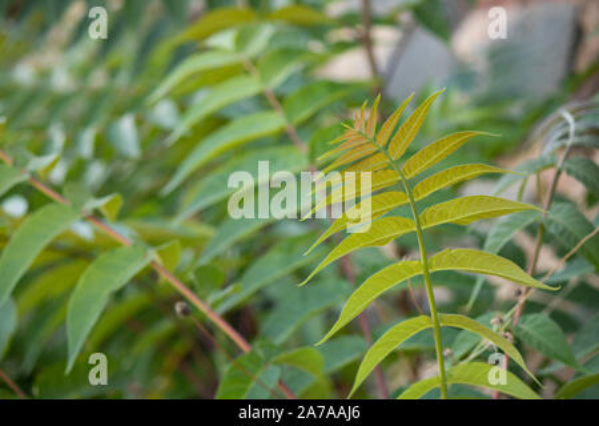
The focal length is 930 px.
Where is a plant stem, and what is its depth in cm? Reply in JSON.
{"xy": [346, 258], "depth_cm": 90.6}
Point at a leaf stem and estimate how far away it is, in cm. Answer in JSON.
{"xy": [425, 268], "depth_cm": 57.6}
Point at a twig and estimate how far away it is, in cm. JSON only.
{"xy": [541, 230], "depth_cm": 70.9}
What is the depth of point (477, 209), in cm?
58.1
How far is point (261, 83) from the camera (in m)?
0.991
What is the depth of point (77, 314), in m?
0.751
